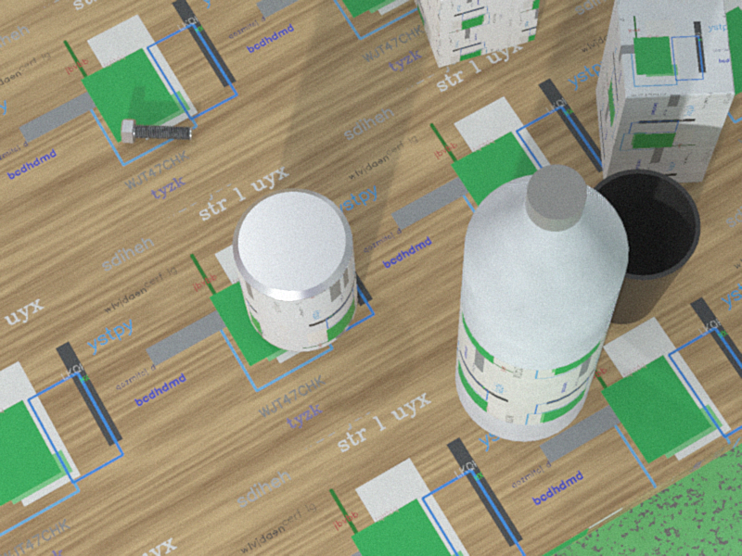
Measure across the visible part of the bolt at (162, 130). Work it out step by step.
Actual size ~ 4.9 cm
Edges: (121, 130), (192, 130)
Size in the image = 192 - 121 = 71 px
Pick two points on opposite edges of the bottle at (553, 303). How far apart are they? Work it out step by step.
Actual size ~ 8.6 cm
Edges: (461, 297), (613, 308)
Size in the image = sqrt((613 - 461)**2 + (308 - 297)**2) = 152 px
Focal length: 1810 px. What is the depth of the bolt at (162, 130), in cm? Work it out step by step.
Depth = focal length * actual size / size in the image = 1810 * 4.9 / 71 = 124.9 cm
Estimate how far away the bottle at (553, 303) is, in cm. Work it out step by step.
Depth = focal length * actual size / size in the image = 1810 * 8.6 / 152 = 102.4 cm
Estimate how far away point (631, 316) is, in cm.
118.4
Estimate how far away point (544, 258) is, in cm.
93.0
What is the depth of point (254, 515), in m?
1.166
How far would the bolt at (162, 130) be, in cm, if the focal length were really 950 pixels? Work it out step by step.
Depth = focal length * actual size / size in the image = 950 * 4.9 / 71 = 65.6 cm
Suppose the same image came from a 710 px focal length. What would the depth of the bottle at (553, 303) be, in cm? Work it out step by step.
Depth = focal length * actual size / size in the image = 710 * 8.6 / 152 = 40.2 cm
